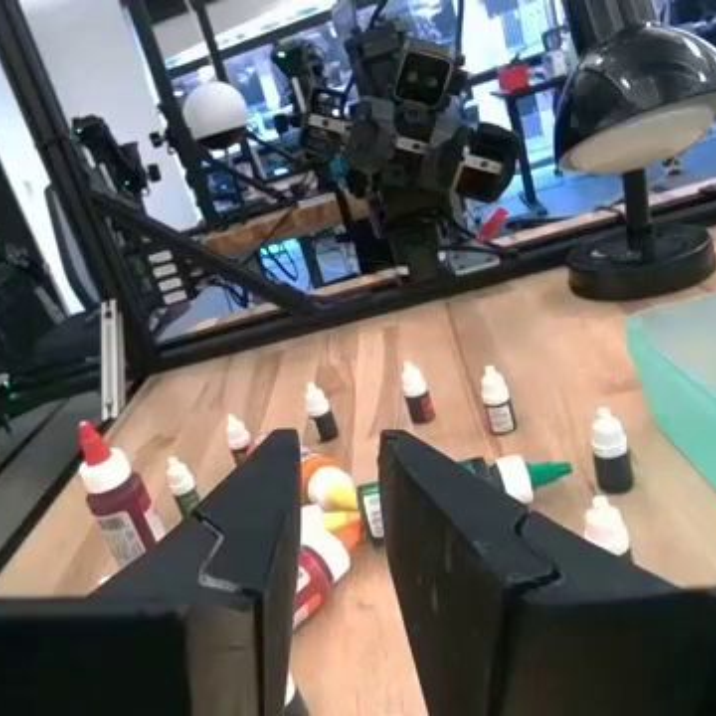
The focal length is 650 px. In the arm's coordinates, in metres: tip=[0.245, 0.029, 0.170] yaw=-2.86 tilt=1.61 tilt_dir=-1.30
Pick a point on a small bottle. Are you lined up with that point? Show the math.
Small bottle: at (613, 464)
Where the gripper would land if it went straight down: below the image
Offset right in the image ≈ 0.115 m
Offset up in the image ≈ 0.218 m
Image right, in the arm's axes = (cos(yaw), sin(yaw)) = (cos(-2.86), sin(-2.86)) = (-0.961, -0.278)
Image up, in the arm's axes = (-sin(yaw), cos(yaw)) = (0.278, -0.961)
Move = offset right · image right + offset up · image up = 0.115 · (-0.961, -0.278) + 0.218 · (0.278, -0.961) = (-0.050, -0.241) m
Target = tip + move = (0.245, 0.029) + (-0.050, -0.241) = (0.195, -0.212) m
Distance to move = √((-0.050)² + (-0.241)²) = 0.246 m
Lined up (within 0.02 m)? 0.246 ≥ 0.02, so no
